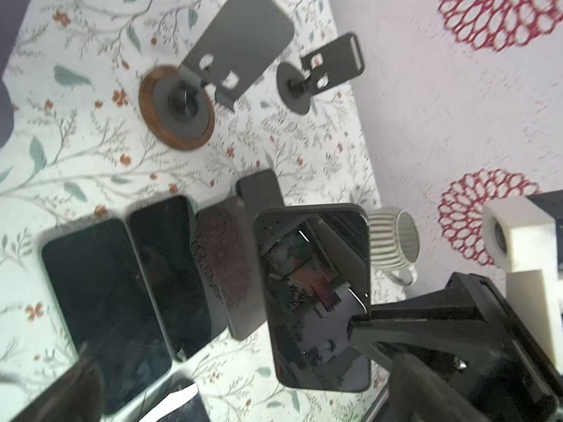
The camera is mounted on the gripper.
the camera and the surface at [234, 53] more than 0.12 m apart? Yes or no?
Yes.
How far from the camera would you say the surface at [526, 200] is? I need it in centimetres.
Approx. 18.9 cm.
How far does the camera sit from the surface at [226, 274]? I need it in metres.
Approx. 0.360 m.
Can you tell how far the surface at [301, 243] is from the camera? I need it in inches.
Approx. 8.2 in.
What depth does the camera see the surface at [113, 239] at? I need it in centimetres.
Approx. 27.3 cm.
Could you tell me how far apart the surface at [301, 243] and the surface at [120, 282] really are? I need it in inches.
Approx. 6.8 in.
